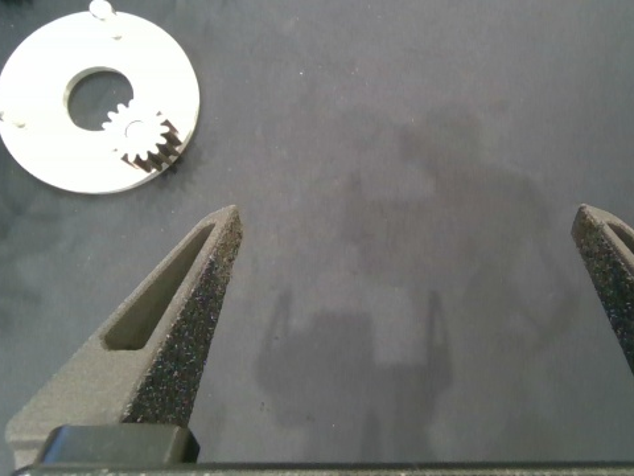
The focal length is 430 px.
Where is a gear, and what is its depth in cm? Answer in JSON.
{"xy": [145, 139], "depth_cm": 28.9}
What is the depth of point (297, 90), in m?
0.323
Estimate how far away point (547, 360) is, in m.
0.301
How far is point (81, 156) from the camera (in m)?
0.297
